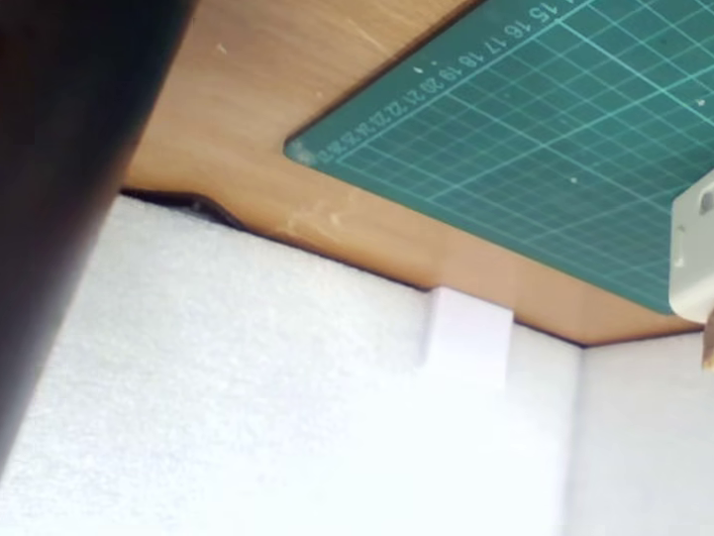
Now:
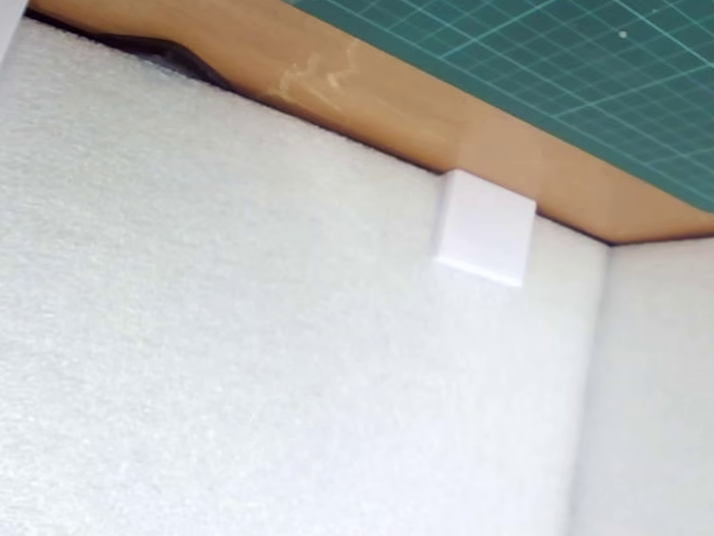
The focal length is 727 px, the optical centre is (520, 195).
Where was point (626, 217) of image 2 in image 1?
[593, 322]
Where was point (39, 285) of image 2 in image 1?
[83, 411]
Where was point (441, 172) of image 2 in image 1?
[427, 290]
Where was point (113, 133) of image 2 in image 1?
[146, 274]
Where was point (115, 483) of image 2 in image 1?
out of view
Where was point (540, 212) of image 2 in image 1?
[517, 320]
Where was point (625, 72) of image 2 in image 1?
[578, 207]
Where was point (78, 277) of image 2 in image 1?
[116, 403]
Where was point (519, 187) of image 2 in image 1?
[497, 300]
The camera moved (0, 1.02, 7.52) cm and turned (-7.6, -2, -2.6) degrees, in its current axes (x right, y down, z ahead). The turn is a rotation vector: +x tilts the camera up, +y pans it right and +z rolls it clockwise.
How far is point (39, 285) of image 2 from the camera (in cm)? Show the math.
Match in image 1: (83, 411)
Lens distortion: small
Without the rotation = (83, 411) rotated by (7.6, 2, 2.6) degrees = (122, 288)
Shift in x = 122 − 39 = 83 px
Pixels from centre = 122 − 520 = -398 px
Depth = (focal length × move right − pixels from centre × move ahead) / shift = (727 × 0 − (-398) × 7.52) / 83 = (0 − (-2992.96)) / 83 = 2992.96 / 83 = 36.1 cm
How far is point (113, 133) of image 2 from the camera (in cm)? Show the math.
Match in image 1: (146, 274)
Lens distortion: small
Without the rotation = (146, 274) rotated by (7.6, 2, 2.6) degrees = (178, 161)
Shift in x = 178 − 113 = 65 px
Pixels from centre = 178 − 520 = -342 px
Depth = (focal length × move right − pixels from centre × move ahead) / shift = (727 × 0 − (-342) × 7.52) / 65 = (0 − (-2571.84)) / 65 = 2571.84 / 65 = 39.6 cm
